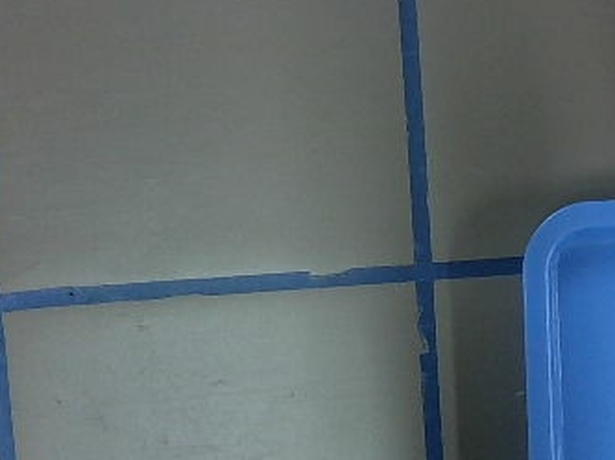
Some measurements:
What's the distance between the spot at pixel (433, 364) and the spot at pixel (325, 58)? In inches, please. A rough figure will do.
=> 7 in
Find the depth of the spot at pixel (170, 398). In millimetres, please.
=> 491 mm
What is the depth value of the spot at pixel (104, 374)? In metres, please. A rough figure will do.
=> 0.49 m
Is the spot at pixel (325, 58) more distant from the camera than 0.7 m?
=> no
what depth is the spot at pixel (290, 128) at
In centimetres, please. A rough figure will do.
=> 48 cm
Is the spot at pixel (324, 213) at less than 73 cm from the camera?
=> yes
